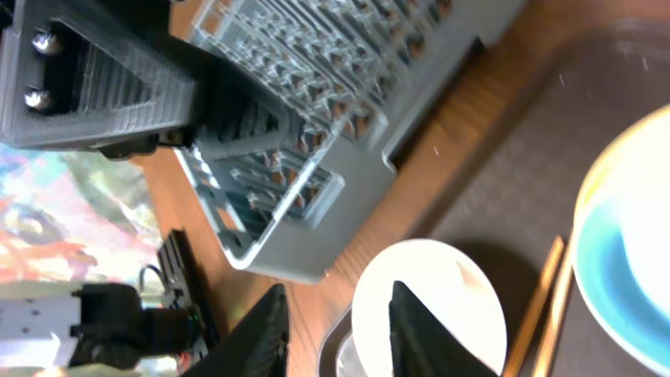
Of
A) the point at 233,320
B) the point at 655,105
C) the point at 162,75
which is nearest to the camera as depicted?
the point at 162,75

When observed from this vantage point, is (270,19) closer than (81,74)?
No

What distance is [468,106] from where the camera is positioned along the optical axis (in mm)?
333

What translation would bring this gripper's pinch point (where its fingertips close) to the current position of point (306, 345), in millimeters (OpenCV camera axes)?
(-28, 139, 278)

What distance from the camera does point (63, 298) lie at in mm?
367

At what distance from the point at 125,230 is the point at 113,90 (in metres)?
0.993

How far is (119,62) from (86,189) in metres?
0.911

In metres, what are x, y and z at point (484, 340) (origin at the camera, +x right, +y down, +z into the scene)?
(0.103, 0.103, 0.227)

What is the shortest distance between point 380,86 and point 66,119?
0.756ft

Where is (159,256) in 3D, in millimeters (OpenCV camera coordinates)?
(-313, 126, 615)

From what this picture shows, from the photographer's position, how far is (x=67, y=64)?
0.136 meters

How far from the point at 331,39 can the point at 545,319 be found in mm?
411

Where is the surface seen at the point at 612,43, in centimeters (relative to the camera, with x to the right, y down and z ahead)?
(22.0, -11.2, 26.3)

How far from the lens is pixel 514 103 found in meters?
0.301

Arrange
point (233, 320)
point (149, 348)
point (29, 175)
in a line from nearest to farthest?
point (149, 348)
point (233, 320)
point (29, 175)

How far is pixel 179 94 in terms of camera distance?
0.125 m

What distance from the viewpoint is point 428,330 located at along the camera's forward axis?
66 millimetres

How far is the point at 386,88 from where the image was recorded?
30.5 cm

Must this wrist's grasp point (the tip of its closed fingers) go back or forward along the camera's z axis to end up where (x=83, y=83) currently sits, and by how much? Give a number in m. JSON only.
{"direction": "forward", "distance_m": 0.041}

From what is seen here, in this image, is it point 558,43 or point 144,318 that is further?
point 144,318

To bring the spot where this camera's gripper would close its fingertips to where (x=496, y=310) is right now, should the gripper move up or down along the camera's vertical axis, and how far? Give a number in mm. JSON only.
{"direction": "down", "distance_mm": 47}

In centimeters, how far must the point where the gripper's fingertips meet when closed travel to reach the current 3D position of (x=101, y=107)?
12.0

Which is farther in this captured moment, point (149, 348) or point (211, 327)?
point (211, 327)

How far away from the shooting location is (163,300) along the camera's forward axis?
53.0 centimetres

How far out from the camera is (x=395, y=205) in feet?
1.155

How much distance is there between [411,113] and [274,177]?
224 mm

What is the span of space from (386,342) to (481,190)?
15.3 cm
